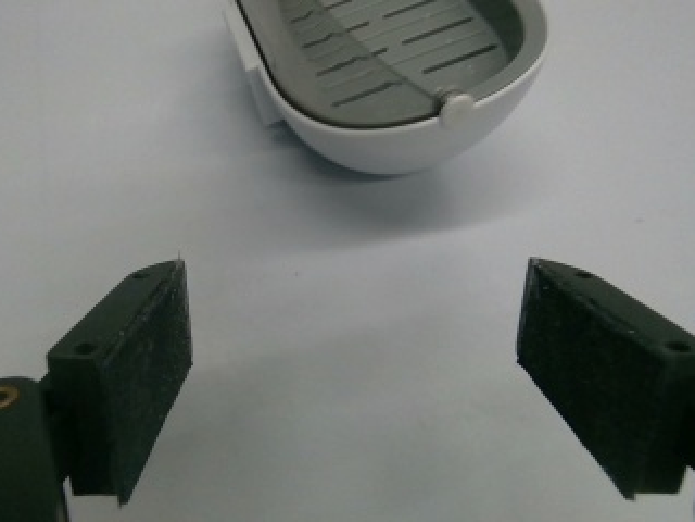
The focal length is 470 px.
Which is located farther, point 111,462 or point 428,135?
point 428,135

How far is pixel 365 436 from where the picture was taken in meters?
0.12

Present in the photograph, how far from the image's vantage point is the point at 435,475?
123mm

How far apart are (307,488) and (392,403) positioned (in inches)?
1.26

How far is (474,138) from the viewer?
0.478 ft

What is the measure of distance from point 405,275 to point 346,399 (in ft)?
0.15

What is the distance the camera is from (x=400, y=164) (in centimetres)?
14.9

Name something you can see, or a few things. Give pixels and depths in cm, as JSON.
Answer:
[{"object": "white oval plastic soap dish", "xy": [396, 92], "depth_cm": 15.8}, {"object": "pale grey table covering", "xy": [9, 164], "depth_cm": 15.4}]

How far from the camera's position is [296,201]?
6.50 inches

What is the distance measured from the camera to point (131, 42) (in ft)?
0.66

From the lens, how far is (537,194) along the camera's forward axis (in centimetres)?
18.6

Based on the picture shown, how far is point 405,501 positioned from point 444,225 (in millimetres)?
91

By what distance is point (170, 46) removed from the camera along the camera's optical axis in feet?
0.66

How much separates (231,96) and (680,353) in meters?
0.17

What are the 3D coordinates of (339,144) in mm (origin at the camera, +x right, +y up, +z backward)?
(-3, 35, -141)

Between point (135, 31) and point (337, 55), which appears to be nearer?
point (337, 55)

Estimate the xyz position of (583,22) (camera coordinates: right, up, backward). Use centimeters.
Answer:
(12.6, 12.8, -26.4)

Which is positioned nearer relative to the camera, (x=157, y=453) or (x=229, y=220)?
(x=157, y=453)
